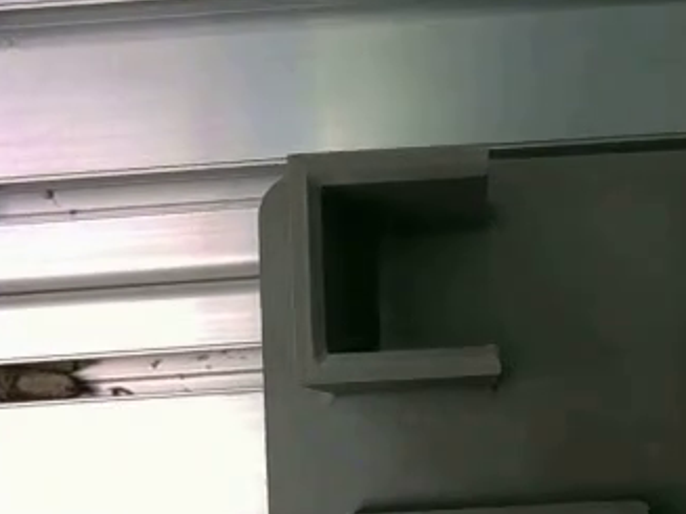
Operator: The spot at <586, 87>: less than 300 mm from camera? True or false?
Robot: True.
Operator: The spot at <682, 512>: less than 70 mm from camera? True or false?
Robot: False.
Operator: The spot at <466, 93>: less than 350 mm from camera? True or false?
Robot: True.
